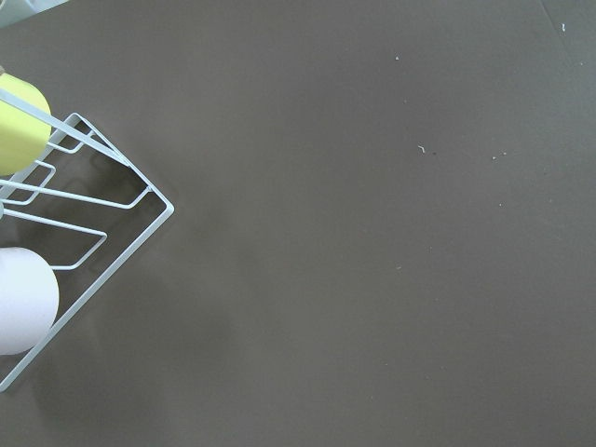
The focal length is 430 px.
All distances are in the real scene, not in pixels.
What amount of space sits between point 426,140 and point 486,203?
75mm

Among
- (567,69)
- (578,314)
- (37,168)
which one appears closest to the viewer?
(578,314)

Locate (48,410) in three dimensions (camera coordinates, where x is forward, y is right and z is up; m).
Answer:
(0.392, -0.227, -0.168)

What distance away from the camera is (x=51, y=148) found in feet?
1.36

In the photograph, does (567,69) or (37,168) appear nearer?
(567,69)

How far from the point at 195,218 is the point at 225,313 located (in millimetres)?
91

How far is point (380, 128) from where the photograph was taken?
0.39 meters

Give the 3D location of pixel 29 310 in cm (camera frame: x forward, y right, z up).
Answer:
(29.5, -18.4, -5.8)

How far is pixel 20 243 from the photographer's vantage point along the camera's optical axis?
0.41 m

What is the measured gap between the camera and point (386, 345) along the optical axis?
0.37m

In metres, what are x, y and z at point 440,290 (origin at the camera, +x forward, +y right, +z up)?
(0.368, 0.120, -0.054)

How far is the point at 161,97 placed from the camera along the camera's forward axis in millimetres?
415

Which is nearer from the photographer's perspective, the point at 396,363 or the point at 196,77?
the point at 396,363

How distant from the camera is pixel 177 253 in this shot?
0.40 metres

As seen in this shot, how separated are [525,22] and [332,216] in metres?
0.24

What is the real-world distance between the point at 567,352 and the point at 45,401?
45.6 centimetres

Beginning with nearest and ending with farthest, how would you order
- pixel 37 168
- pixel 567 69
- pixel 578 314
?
pixel 578 314
pixel 567 69
pixel 37 168

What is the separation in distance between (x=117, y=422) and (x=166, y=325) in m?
0.10

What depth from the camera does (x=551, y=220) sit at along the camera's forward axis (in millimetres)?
365

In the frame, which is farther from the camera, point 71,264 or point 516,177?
point 71,264

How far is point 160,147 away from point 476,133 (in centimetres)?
28.8

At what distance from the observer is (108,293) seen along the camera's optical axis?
39.9 centimetres

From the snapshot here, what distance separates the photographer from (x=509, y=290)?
36.3cm
